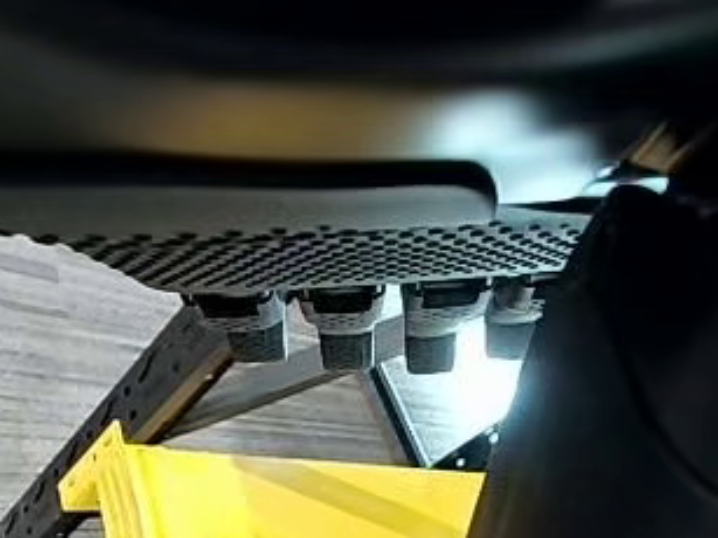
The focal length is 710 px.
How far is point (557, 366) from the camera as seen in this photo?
7.0 centimetres

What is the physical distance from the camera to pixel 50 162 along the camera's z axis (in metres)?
0.065

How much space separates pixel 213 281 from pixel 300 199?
42 millimetres

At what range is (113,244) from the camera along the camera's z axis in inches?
3.40

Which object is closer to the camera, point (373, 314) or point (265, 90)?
point (265, 90)

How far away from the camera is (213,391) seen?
52.1 cm

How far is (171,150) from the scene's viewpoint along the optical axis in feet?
0.209

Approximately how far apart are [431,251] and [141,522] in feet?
1.589

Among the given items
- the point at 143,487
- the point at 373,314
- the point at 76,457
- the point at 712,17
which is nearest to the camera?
the point at 712,17

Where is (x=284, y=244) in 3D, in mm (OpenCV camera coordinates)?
(-10, -3, 95)

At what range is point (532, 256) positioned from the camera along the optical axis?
100 mm

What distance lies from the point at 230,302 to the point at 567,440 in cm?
8.6

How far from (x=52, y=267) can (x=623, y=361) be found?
110.8 cm

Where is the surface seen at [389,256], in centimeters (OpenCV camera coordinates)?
(0.4, -0.2, 9.9)

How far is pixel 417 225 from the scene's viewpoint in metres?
0.078

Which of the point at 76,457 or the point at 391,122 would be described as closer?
the point at 391,122

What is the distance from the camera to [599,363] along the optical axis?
0.064 m

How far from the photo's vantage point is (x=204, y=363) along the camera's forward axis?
0.481m

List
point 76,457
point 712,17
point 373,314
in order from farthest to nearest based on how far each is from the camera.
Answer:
point 76,457 → point 373,314 → point 712,17

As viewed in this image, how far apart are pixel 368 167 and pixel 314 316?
0.292 feet

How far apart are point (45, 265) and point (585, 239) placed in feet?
3.586

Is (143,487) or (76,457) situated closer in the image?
(143,487)

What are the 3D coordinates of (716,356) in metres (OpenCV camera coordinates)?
(0.029, 0.007, 0.056)
